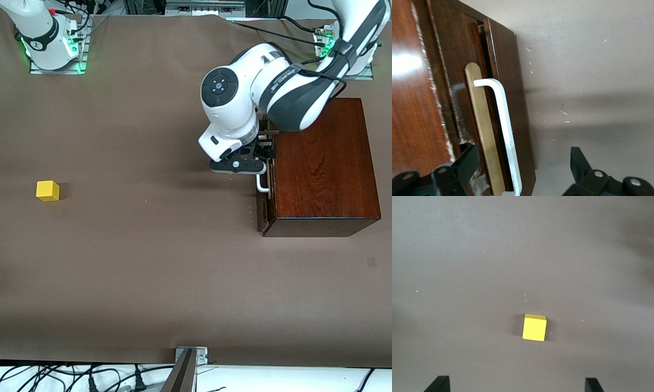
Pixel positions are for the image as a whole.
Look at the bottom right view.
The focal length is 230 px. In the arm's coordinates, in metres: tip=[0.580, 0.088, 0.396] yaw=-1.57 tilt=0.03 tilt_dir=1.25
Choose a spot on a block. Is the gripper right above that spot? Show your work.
Block: pixel (534, 327)
Spot straight below the gripper: (533, 306)
Offset right in the image ≈ 0.003 m
Offset up in the image ≈ -0.044 m
Image right, in the arm's axes = (cos(yaw), sin(yaw)) = (cos(-1.57), sin(-1.57)) = (0.001, -1.000)
Image up, in the arm's axes = (-sin(yaw), cos(yaw)) = (1.000, 0.001)
Move = offset right × image right + offset up × image up = 0.003 × (0.001, -1.000) + (-0.044) × (1.000, 0.001) = (-0.044, -0.003) m
New position = tip + move = (0.580, 0.088) + (-0.044, -0.003) = (0.536, 0.085) m
Length of the move = √((-0.044)² + (-0.003)²) = 0.044 m
Lined up (within 0.02 m)? 0.044 ≥ 0.02, so no
